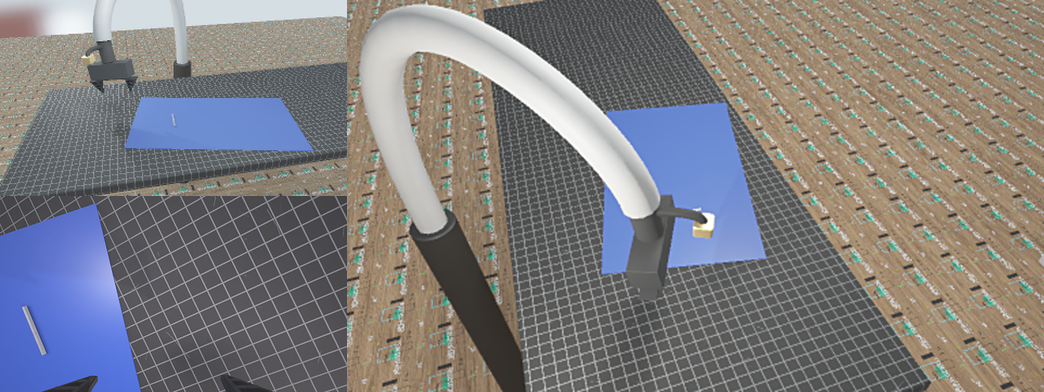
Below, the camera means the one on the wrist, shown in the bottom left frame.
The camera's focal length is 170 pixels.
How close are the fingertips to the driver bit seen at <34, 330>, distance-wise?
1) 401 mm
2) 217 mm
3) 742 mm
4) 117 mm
2

